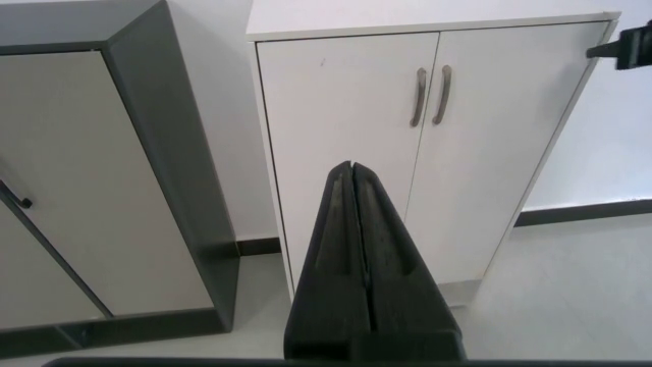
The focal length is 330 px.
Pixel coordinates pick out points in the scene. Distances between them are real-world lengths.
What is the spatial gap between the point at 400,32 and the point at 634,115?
0.977 metres

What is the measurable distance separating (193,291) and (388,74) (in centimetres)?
66.4

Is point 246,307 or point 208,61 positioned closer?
point 208,61

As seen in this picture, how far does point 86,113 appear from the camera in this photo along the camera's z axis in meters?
0.487

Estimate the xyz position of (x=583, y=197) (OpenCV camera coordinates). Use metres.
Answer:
(0.955, 0.033, 1.214)

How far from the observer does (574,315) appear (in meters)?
0.981

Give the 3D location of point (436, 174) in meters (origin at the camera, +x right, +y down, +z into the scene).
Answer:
(0.215, -0.026, 0.642)

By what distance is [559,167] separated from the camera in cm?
110.5

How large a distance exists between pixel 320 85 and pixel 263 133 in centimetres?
12.0

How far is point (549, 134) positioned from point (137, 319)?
1.070 meters

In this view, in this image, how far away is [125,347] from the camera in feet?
3.019

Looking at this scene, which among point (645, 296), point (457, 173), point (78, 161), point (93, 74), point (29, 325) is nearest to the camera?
point (93, 74)

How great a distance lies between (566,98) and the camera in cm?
56.6

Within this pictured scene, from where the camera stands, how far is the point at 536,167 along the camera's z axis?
25.97 inches

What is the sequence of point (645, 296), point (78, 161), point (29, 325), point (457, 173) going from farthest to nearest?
point (645, 296), point (29, 325), point (457, 173), point (78, 161)

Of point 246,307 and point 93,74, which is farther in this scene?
point 246,307

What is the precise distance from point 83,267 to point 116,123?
1.273ft

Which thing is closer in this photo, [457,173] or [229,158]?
[457,173]

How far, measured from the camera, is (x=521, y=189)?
2.291ft

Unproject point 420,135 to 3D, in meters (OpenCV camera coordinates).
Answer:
(0.165, -0.093, 0.577)

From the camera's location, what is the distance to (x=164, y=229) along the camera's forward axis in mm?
656

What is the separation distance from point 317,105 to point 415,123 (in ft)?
0.555

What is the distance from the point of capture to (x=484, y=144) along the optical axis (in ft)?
1.993
